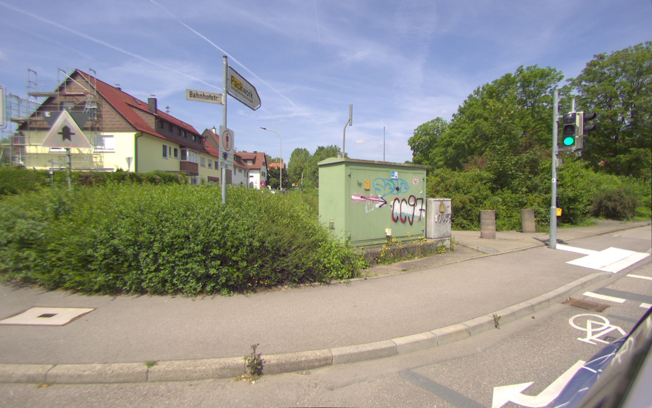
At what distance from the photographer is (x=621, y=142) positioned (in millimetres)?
34061

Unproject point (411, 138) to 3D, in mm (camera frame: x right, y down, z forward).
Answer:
(18131, -11986, 68202)

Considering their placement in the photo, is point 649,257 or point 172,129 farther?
point 172,129

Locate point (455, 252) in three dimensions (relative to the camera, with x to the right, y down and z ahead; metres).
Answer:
(3.43, 1.28, 8.63)

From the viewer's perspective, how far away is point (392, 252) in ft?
24.1

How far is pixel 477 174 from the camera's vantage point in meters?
16.9

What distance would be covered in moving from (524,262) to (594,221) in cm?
1395

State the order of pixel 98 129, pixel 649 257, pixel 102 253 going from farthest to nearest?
pixel 98 129 > pixel 649 257 > pixel 102 253

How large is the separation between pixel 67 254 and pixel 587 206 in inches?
871

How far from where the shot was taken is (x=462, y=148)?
44.9 metres

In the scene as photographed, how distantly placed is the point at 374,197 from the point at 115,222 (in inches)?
189

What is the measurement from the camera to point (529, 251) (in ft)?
27.9

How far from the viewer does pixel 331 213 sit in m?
7.16

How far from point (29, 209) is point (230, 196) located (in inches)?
112

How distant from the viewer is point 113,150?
94.8 feet

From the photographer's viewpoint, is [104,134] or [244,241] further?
[104,134]

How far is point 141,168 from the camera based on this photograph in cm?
3005

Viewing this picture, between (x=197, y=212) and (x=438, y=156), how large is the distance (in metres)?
57.6

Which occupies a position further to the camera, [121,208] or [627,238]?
[627,238]

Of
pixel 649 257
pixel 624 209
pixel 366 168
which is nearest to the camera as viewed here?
pixel 366 168

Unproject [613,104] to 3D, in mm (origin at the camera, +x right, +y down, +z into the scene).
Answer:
(29607, -9312, 34238)

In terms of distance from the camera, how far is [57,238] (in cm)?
461

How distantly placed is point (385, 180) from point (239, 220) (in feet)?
12.2
